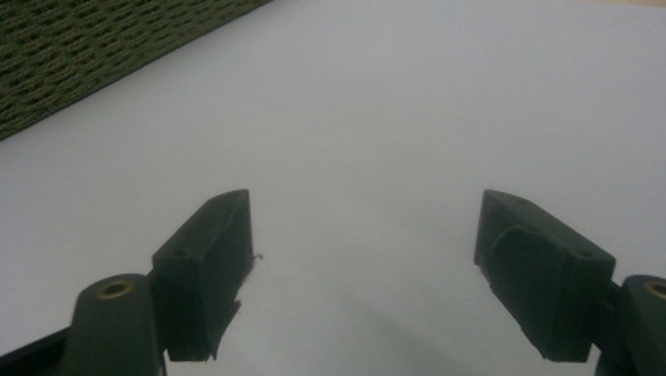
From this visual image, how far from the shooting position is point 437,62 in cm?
28.9

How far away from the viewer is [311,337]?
0.492 ft

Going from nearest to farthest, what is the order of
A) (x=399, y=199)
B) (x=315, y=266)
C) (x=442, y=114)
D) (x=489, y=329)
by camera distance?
(x=489, y=329) < (x=315, y=266) < (x=399, y=199) < (x=442, y=114)

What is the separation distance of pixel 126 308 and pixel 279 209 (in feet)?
0.471

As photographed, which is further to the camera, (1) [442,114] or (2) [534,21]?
(2) [534,21]

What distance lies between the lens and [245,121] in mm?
268

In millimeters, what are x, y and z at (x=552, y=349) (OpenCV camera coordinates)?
(45, 33, 72)

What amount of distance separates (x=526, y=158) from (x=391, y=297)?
11.7 centimetres

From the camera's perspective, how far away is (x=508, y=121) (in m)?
0.227

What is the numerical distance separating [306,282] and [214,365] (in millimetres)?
52

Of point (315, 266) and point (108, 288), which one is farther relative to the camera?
point (315, 266)

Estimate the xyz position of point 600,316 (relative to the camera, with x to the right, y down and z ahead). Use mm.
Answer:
(51, 25, 67)

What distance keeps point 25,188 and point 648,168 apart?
0.390 m

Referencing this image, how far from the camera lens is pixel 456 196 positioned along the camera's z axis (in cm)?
19.2

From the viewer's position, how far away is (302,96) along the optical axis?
0.281 metres

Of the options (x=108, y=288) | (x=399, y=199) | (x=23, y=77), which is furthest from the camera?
(x=23, y=77)

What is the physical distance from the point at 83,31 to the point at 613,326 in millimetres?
401

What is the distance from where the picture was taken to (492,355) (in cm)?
13.5

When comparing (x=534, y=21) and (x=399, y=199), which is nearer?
(x=399, y=199)

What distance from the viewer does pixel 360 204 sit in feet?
0.646

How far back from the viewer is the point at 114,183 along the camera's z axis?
23.9 centimetres

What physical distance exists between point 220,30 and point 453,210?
1.130ft

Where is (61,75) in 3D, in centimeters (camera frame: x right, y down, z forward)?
(-24.0, -9.9, 31.0)
